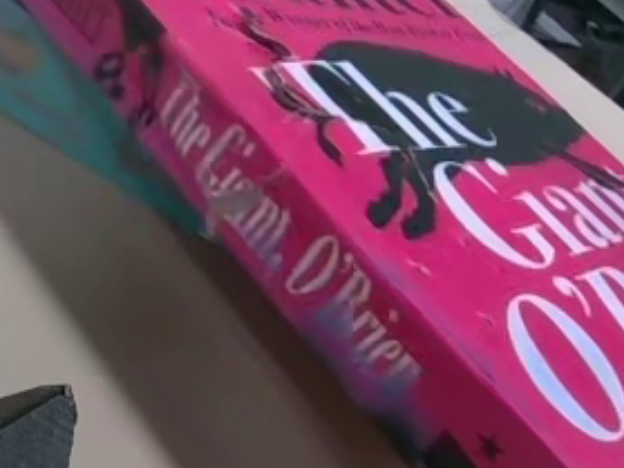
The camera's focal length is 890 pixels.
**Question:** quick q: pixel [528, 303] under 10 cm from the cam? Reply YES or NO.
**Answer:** NO

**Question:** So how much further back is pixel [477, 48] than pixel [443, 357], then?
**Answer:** 15.3 cm

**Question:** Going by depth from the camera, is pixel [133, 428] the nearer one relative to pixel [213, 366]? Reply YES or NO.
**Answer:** YES

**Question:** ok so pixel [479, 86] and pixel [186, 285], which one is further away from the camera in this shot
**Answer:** Pixel [479, 86]

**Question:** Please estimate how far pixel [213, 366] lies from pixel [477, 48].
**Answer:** 15.8 cm

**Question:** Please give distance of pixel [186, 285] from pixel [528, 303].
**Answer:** 9.3 cm

